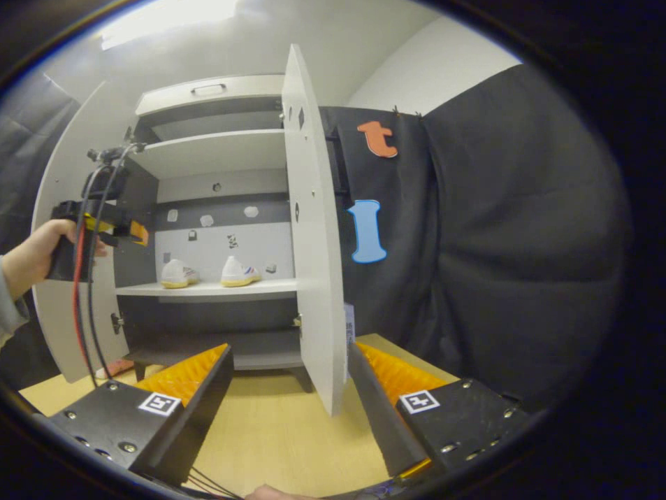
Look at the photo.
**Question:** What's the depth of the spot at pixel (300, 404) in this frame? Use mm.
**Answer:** 383 mm

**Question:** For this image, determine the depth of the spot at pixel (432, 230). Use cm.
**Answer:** 109.2 cm

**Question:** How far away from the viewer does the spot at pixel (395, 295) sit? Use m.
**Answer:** 1.019 m

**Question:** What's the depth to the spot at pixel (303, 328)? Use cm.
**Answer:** 41.8 cm

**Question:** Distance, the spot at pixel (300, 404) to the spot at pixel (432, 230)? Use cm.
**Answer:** 104.4 cm

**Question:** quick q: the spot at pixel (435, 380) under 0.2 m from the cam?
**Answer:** yep

